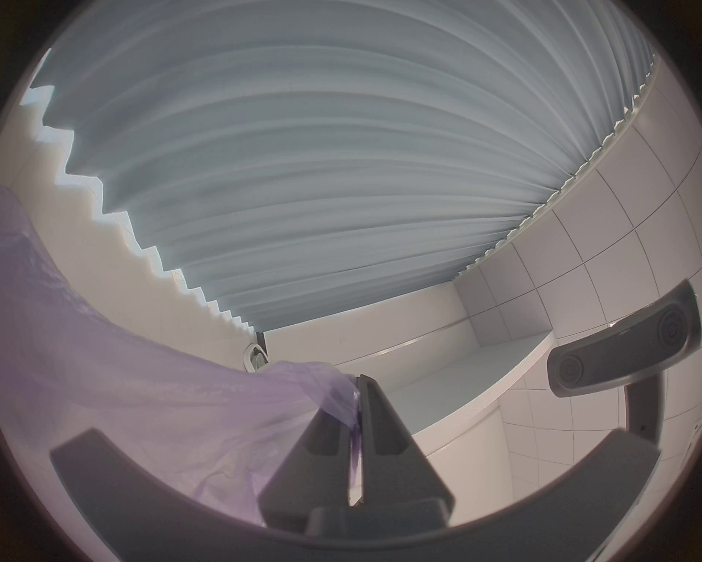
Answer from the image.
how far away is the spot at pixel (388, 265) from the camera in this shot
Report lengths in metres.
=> That's 1.38 m.
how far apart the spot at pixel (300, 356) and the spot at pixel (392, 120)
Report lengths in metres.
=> I get 2.04 m.
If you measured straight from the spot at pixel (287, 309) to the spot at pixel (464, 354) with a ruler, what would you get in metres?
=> About 2.33 m.
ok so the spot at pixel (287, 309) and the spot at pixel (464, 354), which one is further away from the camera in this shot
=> The spot at pixel (464, 354) is more distant.
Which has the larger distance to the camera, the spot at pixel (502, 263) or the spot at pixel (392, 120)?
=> That's the spot at pixel (502, 263).
